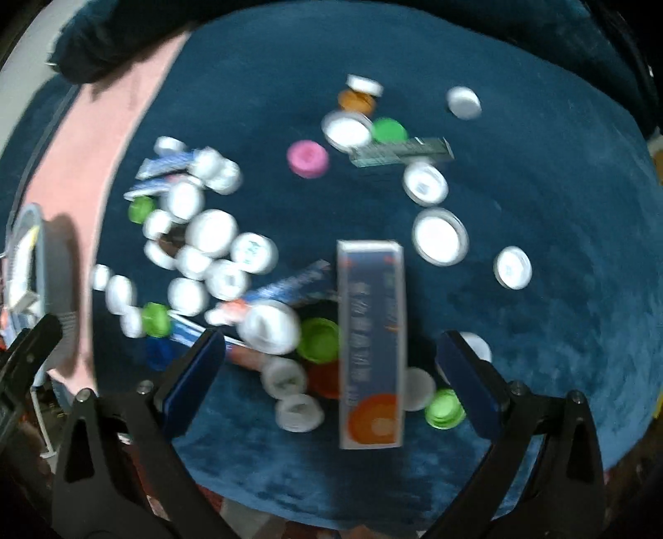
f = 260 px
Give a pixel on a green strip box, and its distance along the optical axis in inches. (402, 151), 7.0 in
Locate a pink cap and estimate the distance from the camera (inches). (308, 159), 7.1 in
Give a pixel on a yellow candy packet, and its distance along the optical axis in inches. Not visible
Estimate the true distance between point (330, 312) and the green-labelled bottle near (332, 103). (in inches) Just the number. No green-labelled bottle in view
